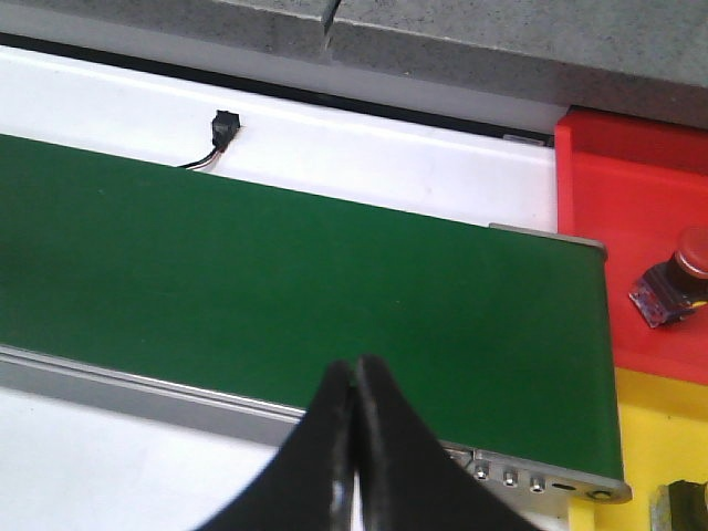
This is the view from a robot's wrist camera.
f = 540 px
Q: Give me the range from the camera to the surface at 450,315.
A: It's roughly 32.4cm from the lens.
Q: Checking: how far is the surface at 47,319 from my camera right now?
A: I'd estimate 30.7cm.
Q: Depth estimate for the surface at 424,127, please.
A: Close to 52.3cm.
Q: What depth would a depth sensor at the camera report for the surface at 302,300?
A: Approximately 32.4cm.
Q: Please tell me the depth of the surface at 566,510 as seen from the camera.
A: Estimated at 31.8cm.
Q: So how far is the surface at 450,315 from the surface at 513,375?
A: ~4.8cm
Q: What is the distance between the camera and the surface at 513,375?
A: About 30.4cm from the camera.
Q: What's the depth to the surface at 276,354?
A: Estimated at 30.2cm.
